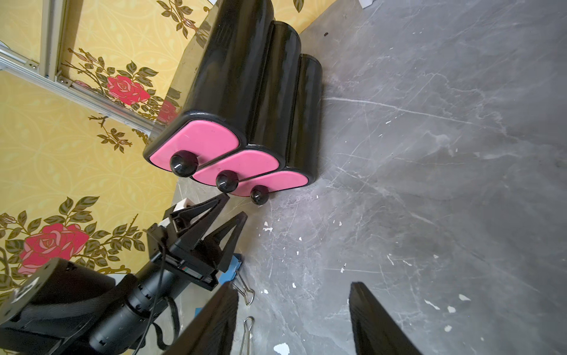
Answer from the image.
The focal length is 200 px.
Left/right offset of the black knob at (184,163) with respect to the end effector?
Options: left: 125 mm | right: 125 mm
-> left: 125 mm
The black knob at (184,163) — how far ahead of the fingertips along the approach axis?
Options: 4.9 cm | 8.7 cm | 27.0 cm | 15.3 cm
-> 15.3 cm
